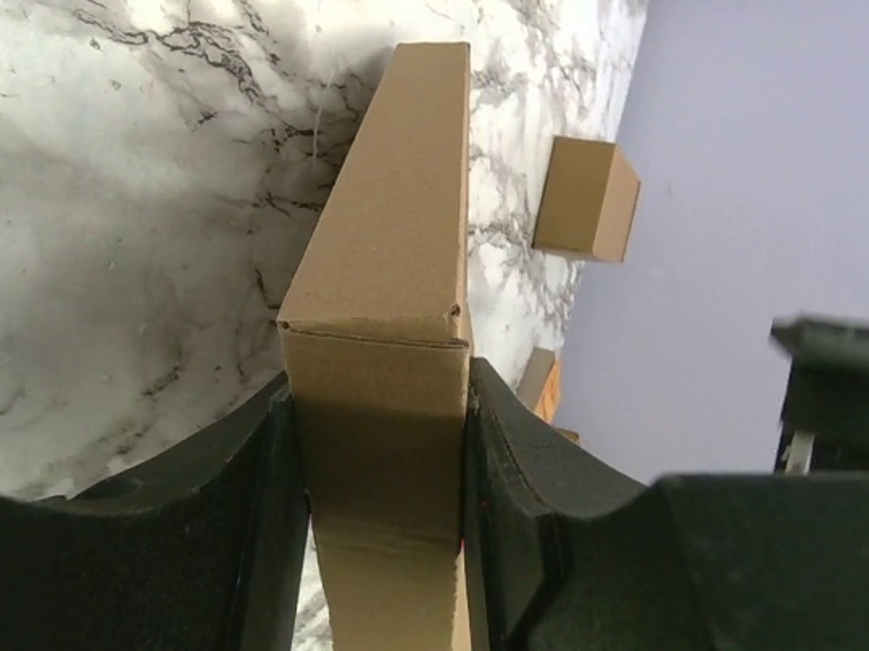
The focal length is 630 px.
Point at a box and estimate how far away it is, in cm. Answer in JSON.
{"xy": [374, 323], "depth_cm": 10.2}
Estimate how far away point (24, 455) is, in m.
0.163
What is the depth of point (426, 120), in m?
0.177
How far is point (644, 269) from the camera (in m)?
0.773
